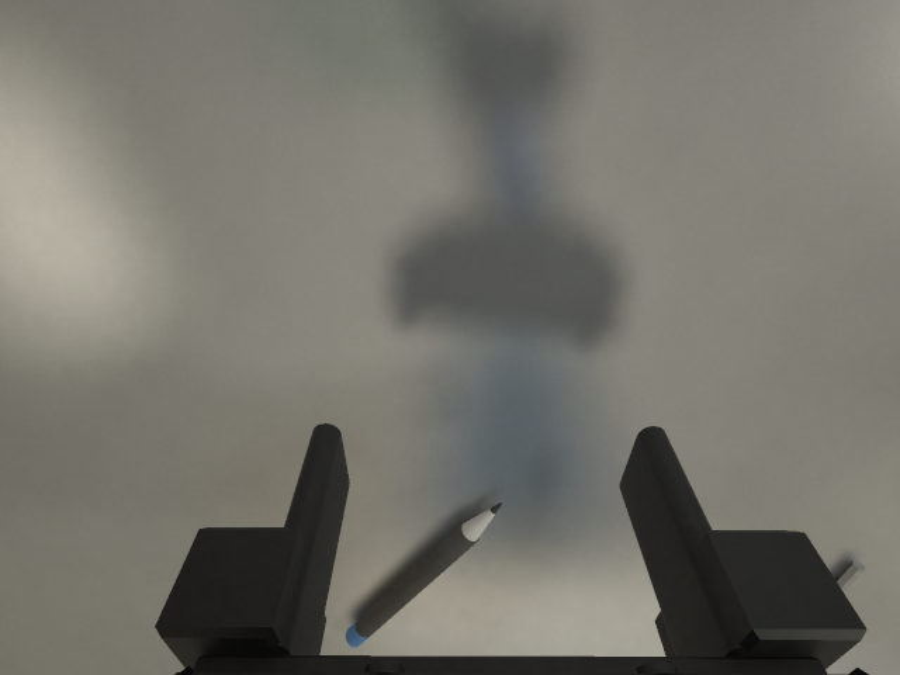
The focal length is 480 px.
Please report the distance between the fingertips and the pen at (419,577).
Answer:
Around 98 mm, I'd say.
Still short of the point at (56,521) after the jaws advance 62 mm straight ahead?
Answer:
no
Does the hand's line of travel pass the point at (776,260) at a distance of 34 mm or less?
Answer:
no
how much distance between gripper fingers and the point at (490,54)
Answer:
90 mm.
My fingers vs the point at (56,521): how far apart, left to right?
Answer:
Around 172 mm left.
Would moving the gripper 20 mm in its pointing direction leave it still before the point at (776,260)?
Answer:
yes
